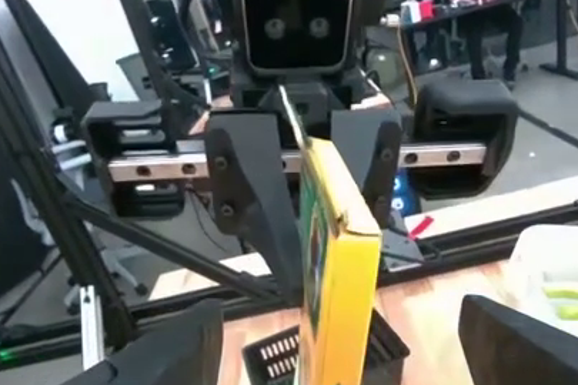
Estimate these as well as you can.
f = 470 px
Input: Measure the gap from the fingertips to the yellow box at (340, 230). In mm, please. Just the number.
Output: 30
